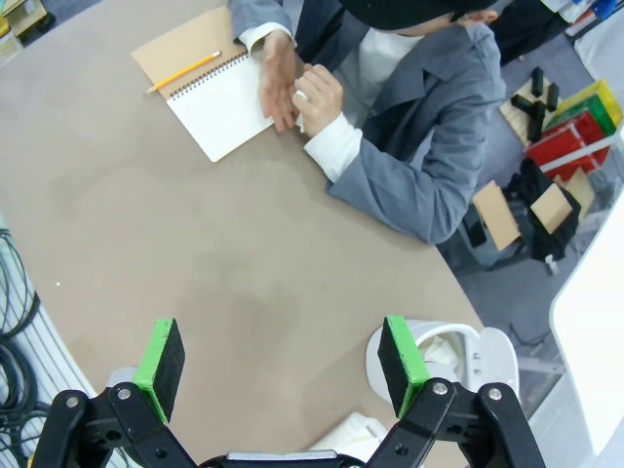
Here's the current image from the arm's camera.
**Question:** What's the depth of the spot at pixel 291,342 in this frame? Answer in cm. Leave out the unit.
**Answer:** 51.8

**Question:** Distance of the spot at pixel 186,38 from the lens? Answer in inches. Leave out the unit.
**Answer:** 21.6

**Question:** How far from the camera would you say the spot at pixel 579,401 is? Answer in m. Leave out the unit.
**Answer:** 0.650

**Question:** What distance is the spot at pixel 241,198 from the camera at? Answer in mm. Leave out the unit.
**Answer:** 533

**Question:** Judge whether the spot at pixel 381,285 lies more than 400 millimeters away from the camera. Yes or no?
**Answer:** yes

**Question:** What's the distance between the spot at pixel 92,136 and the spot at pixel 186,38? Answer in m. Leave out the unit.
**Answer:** 0.247

